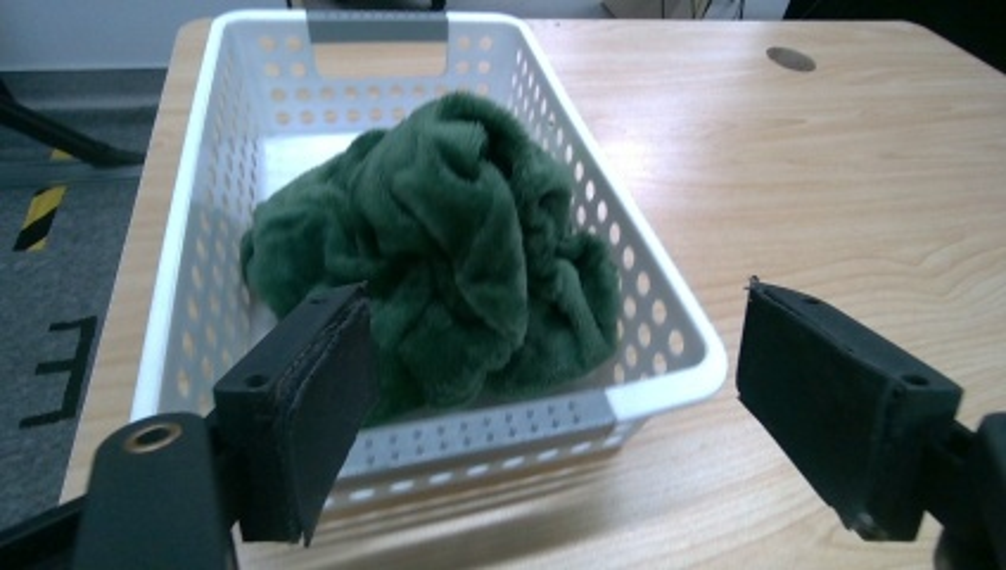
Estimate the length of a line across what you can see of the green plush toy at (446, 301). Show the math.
Real span ≈ 13.3 cm
Edge pixels: (360, 138), (494, 392)
Apparent span = √((494 − 360)² + (392 − 138)²) = 287 px
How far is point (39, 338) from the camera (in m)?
0.865
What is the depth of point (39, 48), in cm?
119.3
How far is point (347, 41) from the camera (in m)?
0.297
